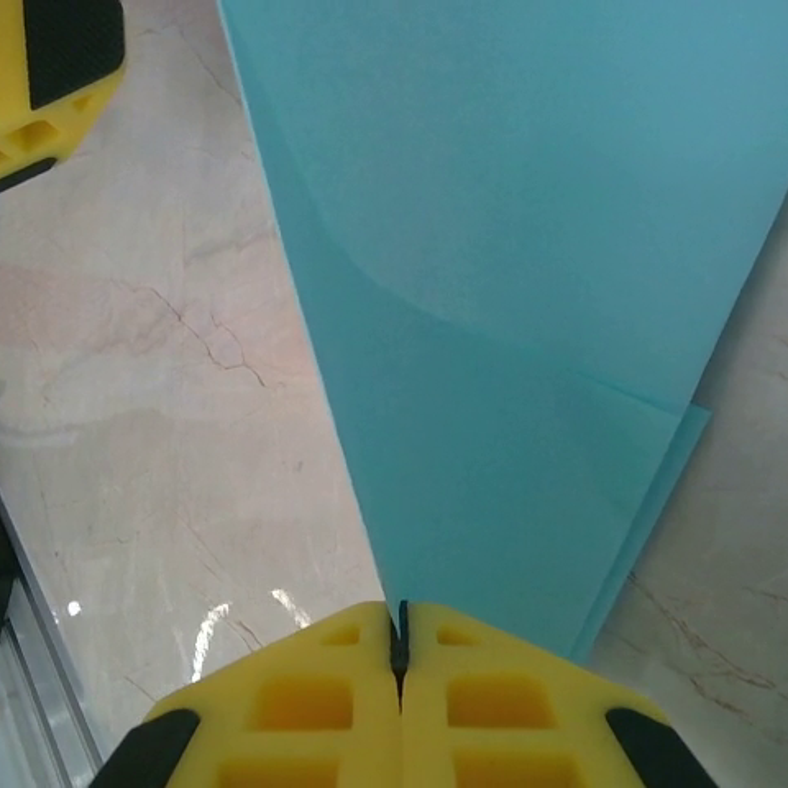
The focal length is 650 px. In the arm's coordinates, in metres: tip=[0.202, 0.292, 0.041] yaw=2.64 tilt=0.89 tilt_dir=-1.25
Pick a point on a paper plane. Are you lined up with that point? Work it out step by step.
Paper plane: pixel (531, 296)
Where the gripper would land if lowered vertically: (506, 606)
Error right in the image ≈ 0.007 m
Error up in the image ≈ 0.054 m
Image right, in the arm's axes = (cos(yaw), sin(yaw)) = (cos(2.64), sin(2.64)) = (-0.877, 0.481)
Image up, in the arm's axes = (-sin(yaw), cos(yaw)) = (-0.481, -0.877)
Move = error right × image right + error up × image up = 0.007 × (-0.877, 0.481) + 0.054 × (-0.481, -0.877) = (-0.032, -0.044) m
Goal = tip + move = (0.202, 0.292) + (-0.032, -0.044) = (0.170, 0.248) m
Length of the move = √((-0.032)² + (-0.044)²) = 0.054 m
Lined up (within 0.02 m)? 0.054 ≥ 0.02, so no
